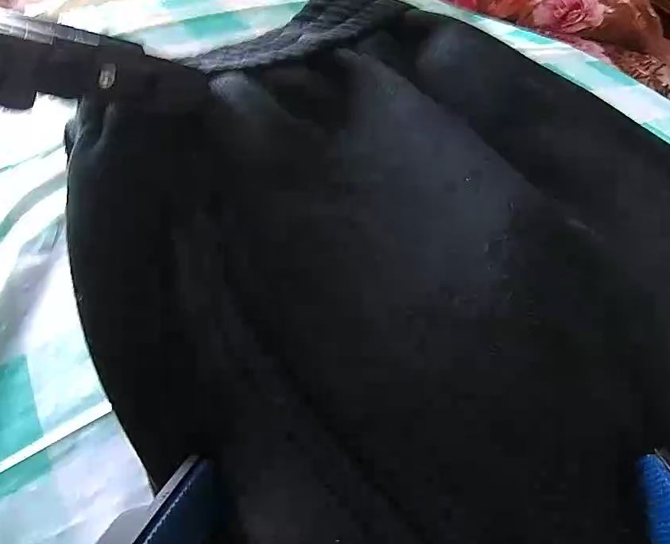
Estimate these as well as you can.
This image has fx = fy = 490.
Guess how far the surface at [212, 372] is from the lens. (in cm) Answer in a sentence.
I'd estimate 11.7cm.

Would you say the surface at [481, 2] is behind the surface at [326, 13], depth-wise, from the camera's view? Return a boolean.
True

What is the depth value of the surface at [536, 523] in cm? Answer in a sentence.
The camera is 9.0cm from the surface at [536, 523].

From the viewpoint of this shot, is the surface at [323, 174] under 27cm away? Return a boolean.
True

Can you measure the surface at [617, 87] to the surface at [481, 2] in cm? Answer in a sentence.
I'd say 44.6cm.

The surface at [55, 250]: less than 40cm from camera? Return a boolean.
True

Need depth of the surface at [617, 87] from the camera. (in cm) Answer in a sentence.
The camera is 39.6cm from the surface at [617, 87].

